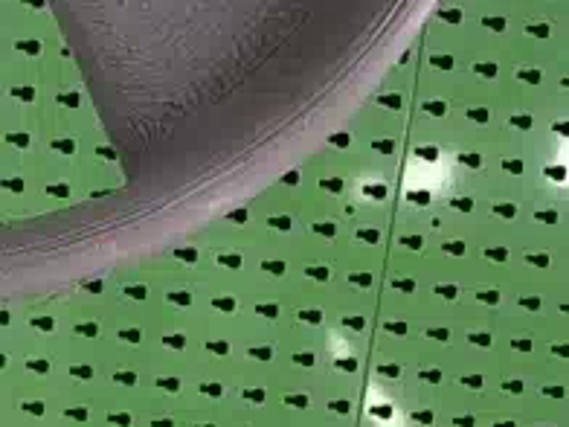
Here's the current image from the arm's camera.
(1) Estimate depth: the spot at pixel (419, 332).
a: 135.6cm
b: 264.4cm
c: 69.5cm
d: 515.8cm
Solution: c
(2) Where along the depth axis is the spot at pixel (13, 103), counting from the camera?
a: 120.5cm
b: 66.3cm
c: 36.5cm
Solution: b
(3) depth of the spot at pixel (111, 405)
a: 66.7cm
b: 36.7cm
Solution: a
